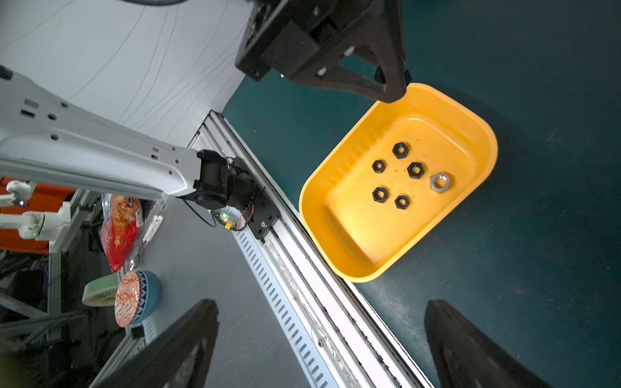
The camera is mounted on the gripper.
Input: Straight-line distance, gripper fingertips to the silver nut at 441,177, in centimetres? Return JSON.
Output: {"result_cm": 28.2}
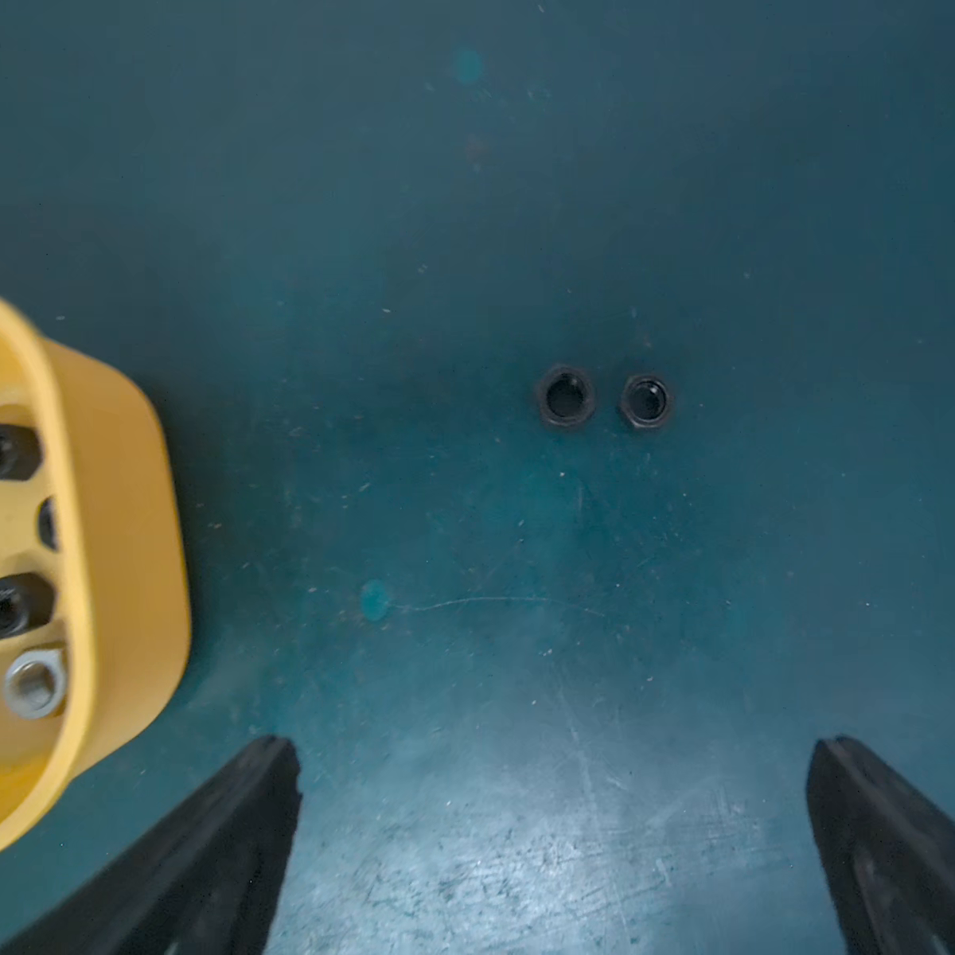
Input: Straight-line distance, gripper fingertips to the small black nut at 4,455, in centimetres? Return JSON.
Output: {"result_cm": 25.8}
